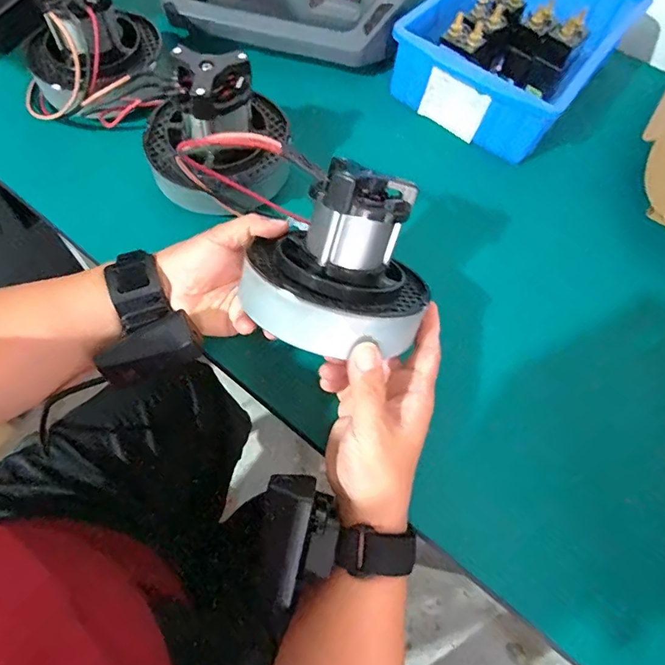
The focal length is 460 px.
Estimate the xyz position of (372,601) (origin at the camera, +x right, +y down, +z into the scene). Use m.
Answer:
(0.022, 0.154, 0.272)

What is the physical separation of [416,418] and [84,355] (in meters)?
0.234

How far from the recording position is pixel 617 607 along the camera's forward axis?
0.327m

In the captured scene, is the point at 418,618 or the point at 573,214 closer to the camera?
the point at 573,214

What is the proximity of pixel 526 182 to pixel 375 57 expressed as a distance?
0.678 feet

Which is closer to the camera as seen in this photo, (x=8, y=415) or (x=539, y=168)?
(x=8, y=415)

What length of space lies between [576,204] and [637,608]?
33.5 cm

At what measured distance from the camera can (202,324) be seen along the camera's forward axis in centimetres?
33.7

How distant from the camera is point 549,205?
45.1 cm

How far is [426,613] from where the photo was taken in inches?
38.53

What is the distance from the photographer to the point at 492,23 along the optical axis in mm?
437

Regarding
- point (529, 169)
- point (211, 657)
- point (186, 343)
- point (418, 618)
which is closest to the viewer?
point (186, 343)

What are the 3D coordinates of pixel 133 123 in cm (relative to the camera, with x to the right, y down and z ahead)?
(-20.2, -21.1, 44.5)

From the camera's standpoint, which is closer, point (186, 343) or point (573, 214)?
point (186, 343)

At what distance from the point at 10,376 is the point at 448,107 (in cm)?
45.1

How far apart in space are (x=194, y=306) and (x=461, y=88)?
330 millimetres

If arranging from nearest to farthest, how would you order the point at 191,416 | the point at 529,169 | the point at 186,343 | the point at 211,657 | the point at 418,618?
1. the point at 186,343
2. the point at 211,657
3. the point at 529,169
4. the point at 191,416
5. the point at 418,618

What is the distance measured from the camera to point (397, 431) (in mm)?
280

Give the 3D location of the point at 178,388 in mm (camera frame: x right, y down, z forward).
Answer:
(-201, 72, 591)

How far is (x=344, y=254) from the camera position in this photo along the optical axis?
11.49 inches

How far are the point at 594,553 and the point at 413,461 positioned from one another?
0.162 m

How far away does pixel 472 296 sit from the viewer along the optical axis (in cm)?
39.9

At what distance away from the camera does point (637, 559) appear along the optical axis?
33.0 centimetres
